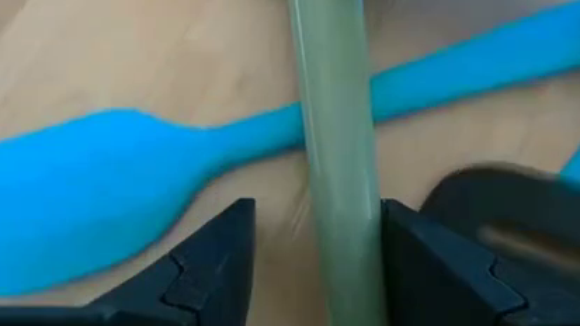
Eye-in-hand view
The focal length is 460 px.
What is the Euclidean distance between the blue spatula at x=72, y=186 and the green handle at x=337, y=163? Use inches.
2.6
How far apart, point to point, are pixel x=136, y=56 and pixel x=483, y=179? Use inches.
3.9
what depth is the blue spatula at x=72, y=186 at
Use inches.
4.5
